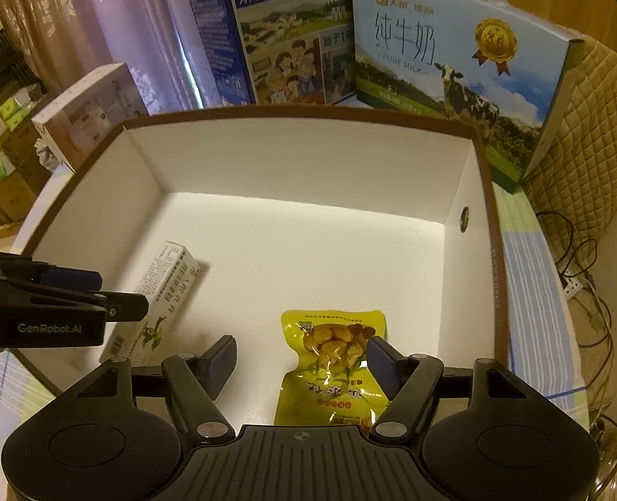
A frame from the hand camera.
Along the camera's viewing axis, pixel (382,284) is 0.26 m out.
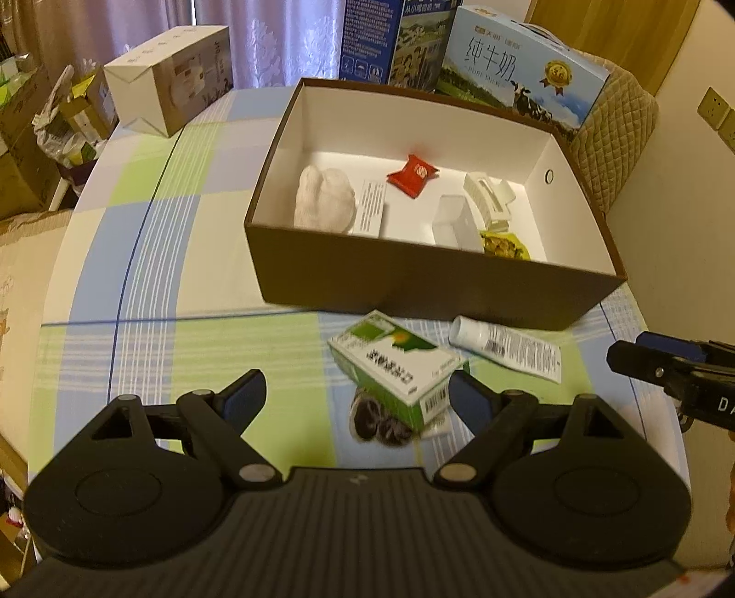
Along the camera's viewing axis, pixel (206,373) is 0.29 m out.
